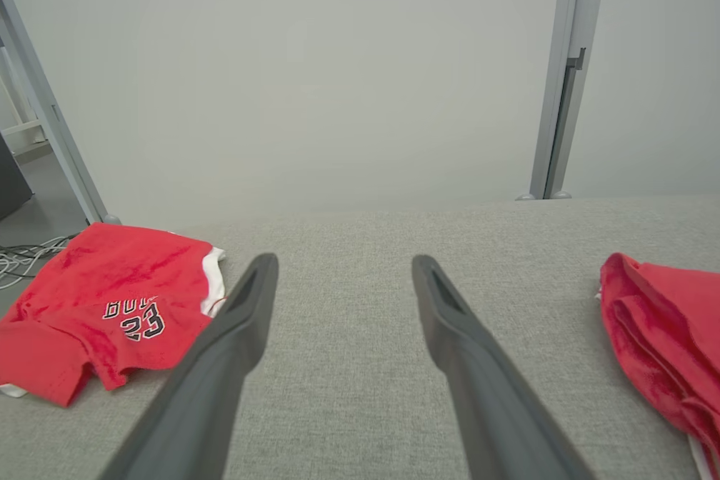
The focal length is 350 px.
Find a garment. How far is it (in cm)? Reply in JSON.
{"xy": [131, 331], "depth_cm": 27.0}
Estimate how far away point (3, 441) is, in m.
0.22
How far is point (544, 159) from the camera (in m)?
0.67
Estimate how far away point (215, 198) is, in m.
0.80
